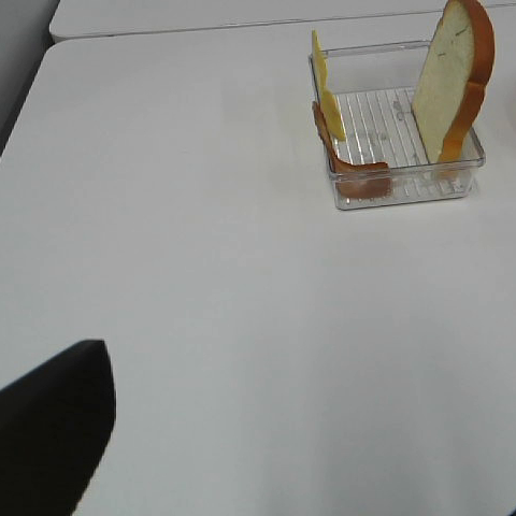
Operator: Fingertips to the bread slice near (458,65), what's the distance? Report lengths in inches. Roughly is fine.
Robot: ~15 in
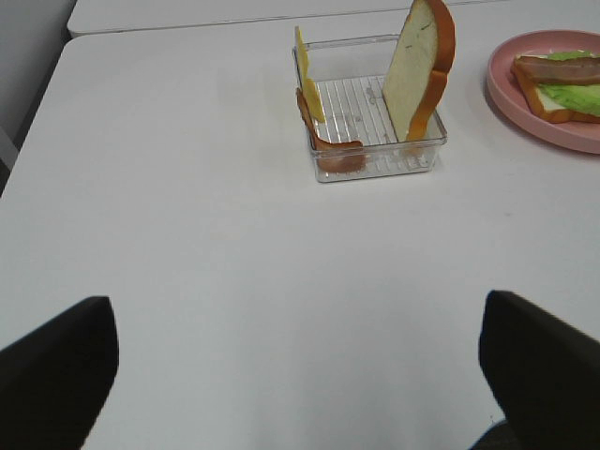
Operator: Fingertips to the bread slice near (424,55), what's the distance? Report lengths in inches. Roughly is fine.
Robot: ~15 in
